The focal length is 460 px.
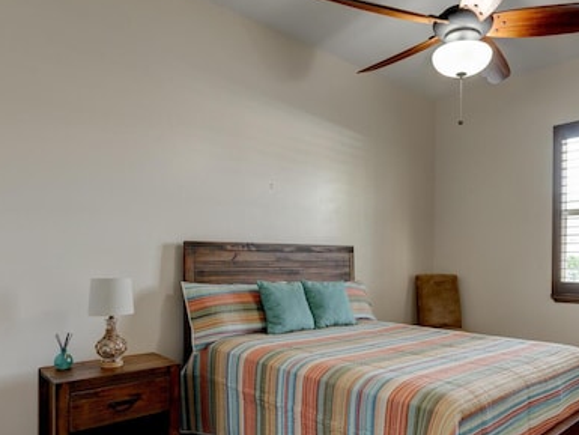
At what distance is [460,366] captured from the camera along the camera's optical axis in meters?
1.96

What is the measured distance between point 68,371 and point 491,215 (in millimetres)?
3705

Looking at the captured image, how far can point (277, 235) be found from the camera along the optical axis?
3.67m

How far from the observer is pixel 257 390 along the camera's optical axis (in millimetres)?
2333

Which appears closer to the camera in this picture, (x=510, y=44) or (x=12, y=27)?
(x=12, y=27)

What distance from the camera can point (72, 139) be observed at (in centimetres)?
283

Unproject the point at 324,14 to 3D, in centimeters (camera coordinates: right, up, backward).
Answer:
(27, 147, -345)

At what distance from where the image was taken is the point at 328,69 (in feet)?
13.4

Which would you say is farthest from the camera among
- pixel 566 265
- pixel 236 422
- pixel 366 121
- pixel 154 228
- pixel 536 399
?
pixel 366 121

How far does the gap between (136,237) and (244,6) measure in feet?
5.90

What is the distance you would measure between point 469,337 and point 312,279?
142cm

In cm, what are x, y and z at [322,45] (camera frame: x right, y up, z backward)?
(30, 142, -394)

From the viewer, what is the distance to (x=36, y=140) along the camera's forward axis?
2717mm

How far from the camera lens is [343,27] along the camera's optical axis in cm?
361

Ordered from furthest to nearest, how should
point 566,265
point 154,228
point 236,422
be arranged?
point 566,265 > point 154,228 > point 236,422

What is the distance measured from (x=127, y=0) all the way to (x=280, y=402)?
257cm

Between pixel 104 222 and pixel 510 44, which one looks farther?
pixel 510 44

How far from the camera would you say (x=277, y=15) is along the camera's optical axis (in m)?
3.52

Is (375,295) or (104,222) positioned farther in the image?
(375,295)

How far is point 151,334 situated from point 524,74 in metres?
3.87

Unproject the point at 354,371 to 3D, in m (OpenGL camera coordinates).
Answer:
(0.29, -0.68, -1.94)

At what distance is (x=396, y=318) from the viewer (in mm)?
4451

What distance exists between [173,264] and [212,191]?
0.58 m
